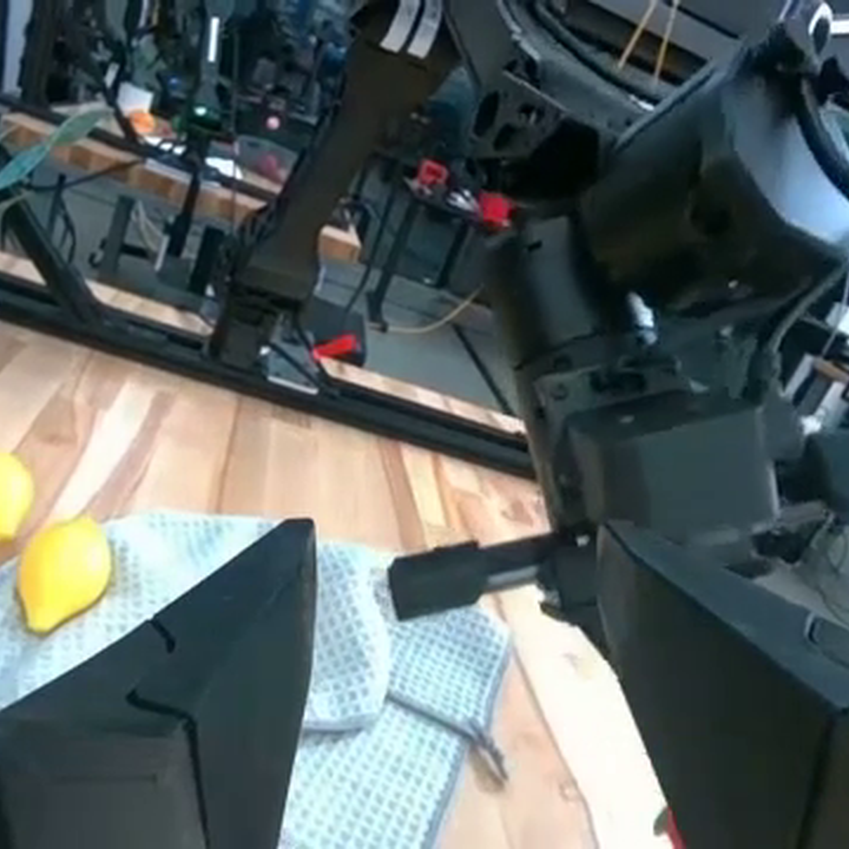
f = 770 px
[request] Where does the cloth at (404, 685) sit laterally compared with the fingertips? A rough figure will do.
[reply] 11 millimeters to the left
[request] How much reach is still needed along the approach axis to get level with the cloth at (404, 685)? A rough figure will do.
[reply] about 271 millimeters
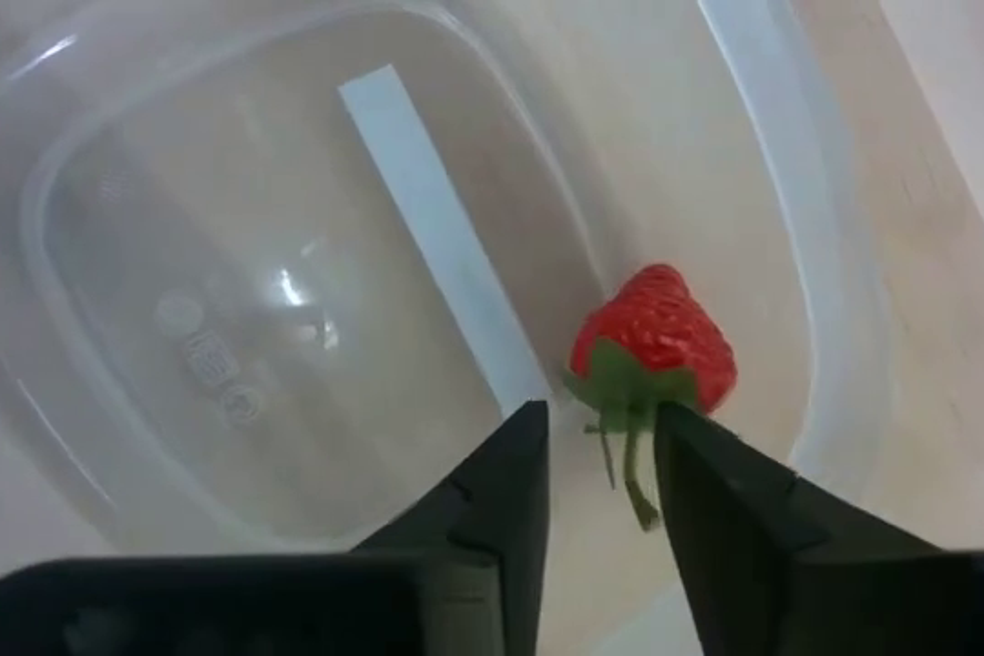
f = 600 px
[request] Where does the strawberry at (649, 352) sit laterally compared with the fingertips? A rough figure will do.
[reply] 7 millimeters to the right
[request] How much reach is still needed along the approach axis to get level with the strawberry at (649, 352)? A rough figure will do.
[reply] about 11 millimeters
